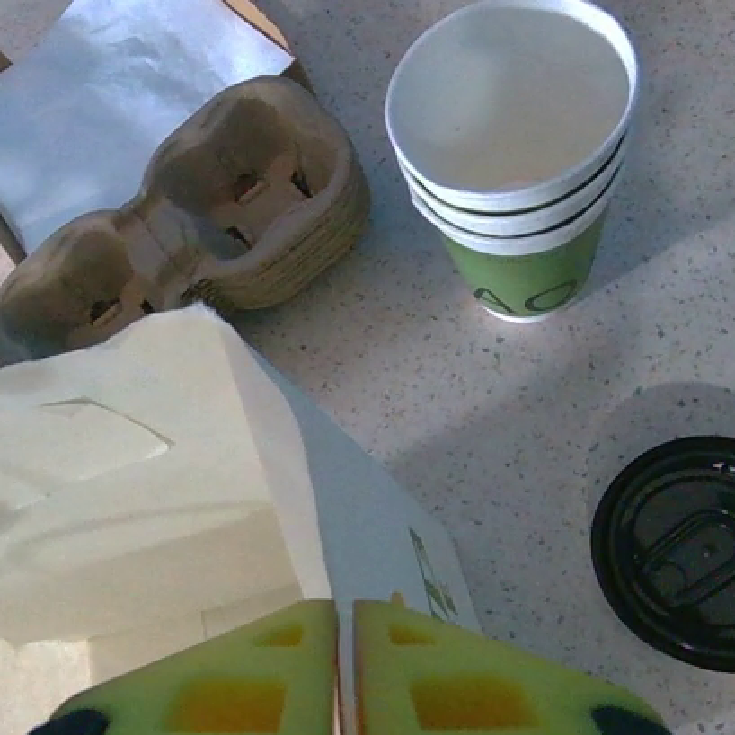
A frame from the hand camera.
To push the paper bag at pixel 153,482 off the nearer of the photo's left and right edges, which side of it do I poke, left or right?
right
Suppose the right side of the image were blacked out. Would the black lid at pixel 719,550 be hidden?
yes
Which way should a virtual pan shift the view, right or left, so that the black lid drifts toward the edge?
left
